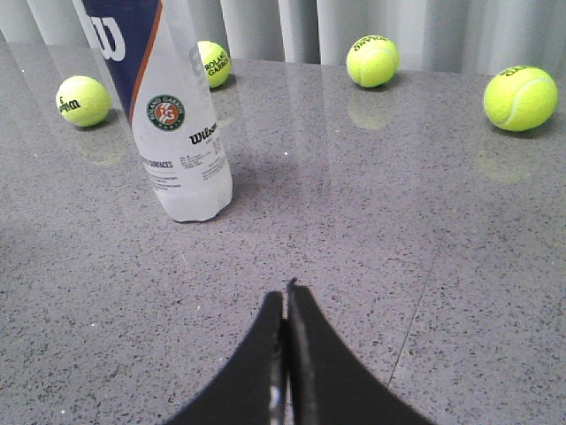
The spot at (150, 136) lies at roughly 12.9 inches from the camera.
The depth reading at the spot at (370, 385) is 2.8 inches.
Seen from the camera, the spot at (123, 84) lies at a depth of 11.9 inches.
